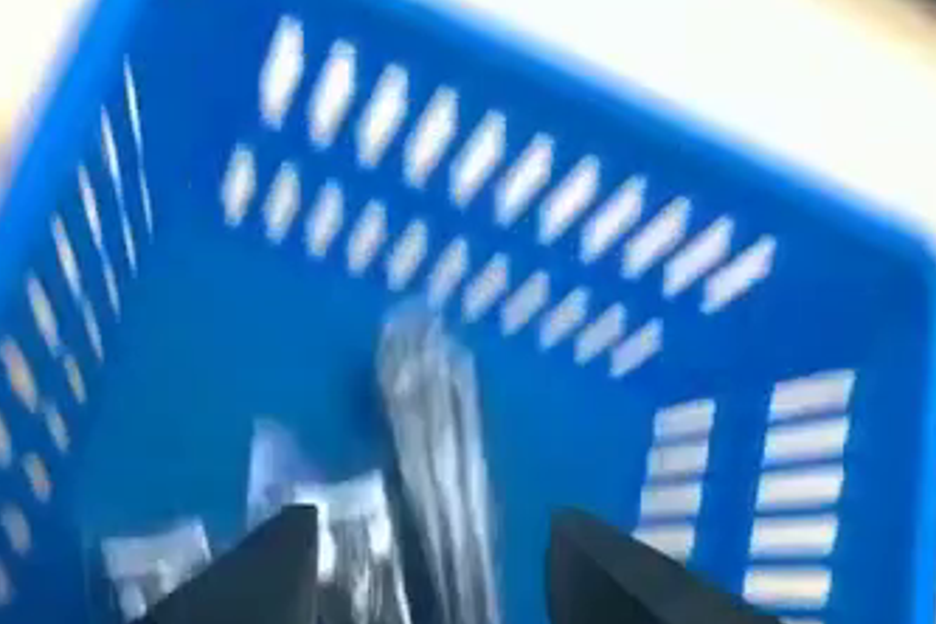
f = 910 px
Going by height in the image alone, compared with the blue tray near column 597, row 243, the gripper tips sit lower.
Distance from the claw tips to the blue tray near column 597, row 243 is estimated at 0.051 metres.
